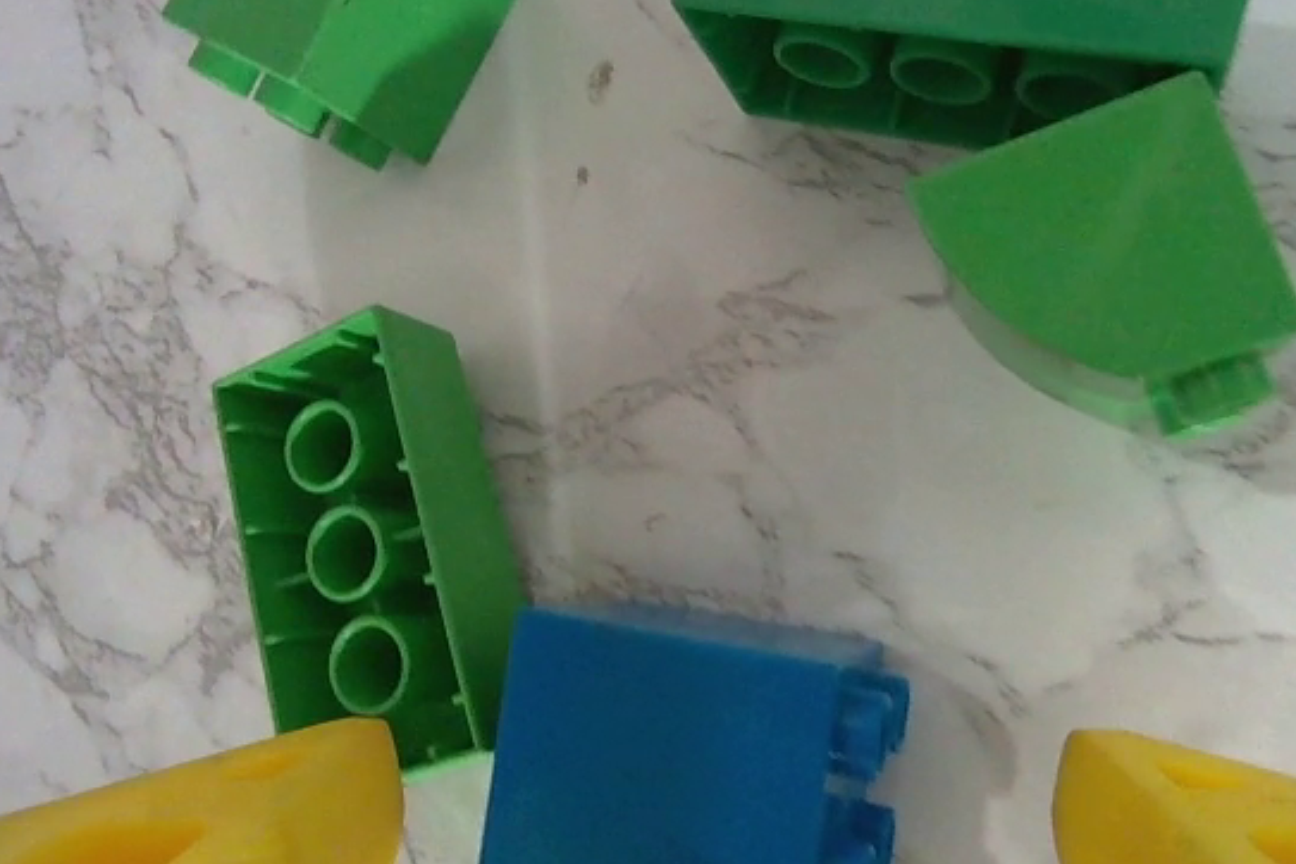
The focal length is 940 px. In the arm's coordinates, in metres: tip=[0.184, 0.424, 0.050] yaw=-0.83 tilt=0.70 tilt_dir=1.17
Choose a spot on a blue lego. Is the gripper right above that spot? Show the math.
Blue lego: pixel (676, 776)
Where the gripper would land: (745, 767)
Error right in the picture ≈ -0.008 m
Error up in the picture ≈ -0.002 m
Picture right, in the arm's axes = (cos(yaw), sin(yaw)) = (cos(-0.83), sin(-0.83)) = (0.675, -0.738)
Picture up, in the arm's axes = (-sin(yaw), cos(yaw)) = (0.738, 0.675)
Move = error right × picture right + error up × picture up = -0.008 × (0.675, -0.738) + (-0.002) × (0.738, 0.675) = (-0.007, 0.005) m
New position = tip + move = (0.184, 0.424) + (-0.007, 0.005) = (0.177, 0.429) m
Distance to move = √((-0.007)² + 0.005²) = 0.009 m
Lined up (within 0.02 m)? 0.009 < 0.02, so yes
